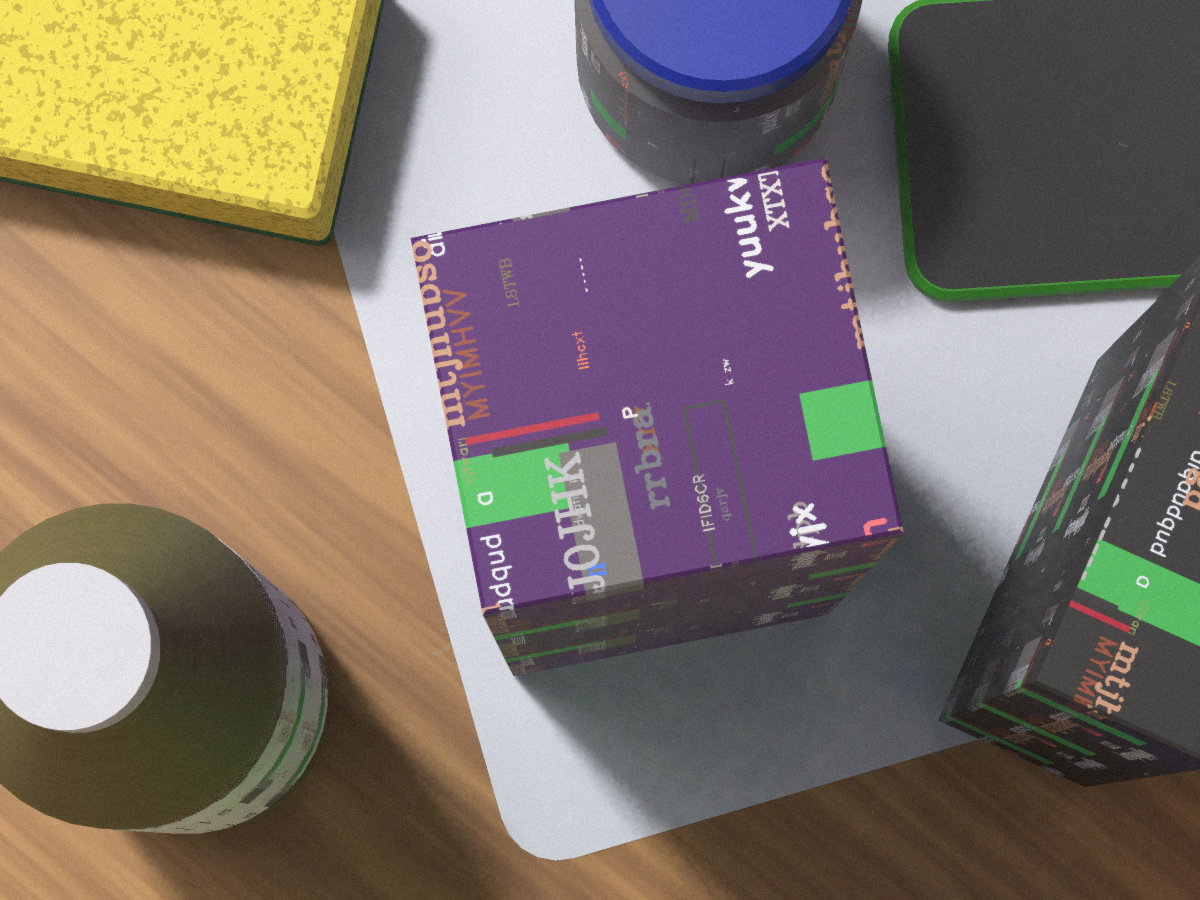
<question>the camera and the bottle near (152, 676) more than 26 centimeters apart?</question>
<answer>Yes.</answer>
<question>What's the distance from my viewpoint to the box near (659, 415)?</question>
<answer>59.3 centimeters.</answer>
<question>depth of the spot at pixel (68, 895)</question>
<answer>78.2 centimeters.</answer>
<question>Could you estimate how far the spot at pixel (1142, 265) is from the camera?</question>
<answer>79.1 centimeters.</answer>
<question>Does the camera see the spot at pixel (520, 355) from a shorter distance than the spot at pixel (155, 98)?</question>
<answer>Yes.</answer>
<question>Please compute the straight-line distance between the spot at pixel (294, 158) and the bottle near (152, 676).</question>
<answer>19.3 centimeters.</answer>
